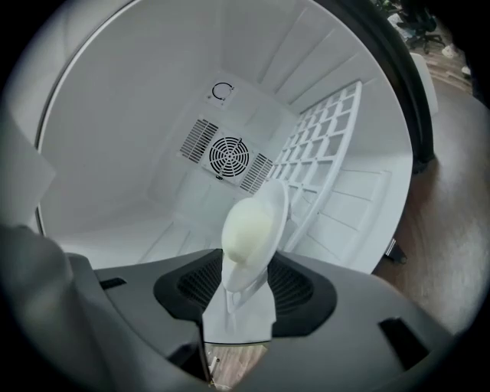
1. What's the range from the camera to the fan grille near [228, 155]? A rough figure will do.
23 cm
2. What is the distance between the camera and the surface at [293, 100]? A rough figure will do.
20 cm
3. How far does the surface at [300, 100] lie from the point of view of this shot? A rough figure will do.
19 cm
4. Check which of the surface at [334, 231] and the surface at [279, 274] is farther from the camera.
The surface at [334, 231]
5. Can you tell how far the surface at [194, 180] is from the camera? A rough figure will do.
23 cm
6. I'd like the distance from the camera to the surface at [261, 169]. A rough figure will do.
25 cm
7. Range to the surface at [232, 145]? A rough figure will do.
23 cm
